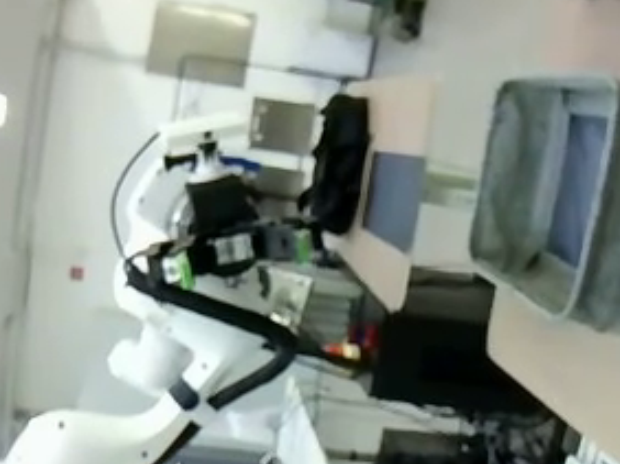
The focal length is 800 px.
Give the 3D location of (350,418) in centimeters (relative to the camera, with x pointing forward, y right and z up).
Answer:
(282.5, 14.3, -66.5)

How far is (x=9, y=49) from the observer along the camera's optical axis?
508.2cm

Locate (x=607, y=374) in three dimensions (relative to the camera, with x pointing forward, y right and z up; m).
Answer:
(0.733, 0.286, -0.136)

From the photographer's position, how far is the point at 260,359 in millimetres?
804

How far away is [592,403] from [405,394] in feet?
4.375

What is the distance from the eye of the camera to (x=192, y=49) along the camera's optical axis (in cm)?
664.4

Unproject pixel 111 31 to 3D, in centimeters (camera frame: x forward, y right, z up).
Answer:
(654.5, -168.0, 169.2)

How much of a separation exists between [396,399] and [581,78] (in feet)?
4.828

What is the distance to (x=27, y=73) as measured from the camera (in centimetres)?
576.0

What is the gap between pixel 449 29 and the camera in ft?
15.070

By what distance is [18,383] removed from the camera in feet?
21.493

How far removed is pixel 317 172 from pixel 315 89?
169.05 inches

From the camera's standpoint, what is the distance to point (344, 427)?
2.802 meters

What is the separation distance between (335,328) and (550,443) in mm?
886

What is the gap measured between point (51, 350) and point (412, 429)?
4422 millimetres

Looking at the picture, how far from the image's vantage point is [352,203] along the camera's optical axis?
253.1 centimetres

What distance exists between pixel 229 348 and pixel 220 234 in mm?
139

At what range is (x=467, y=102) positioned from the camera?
4.071 metres
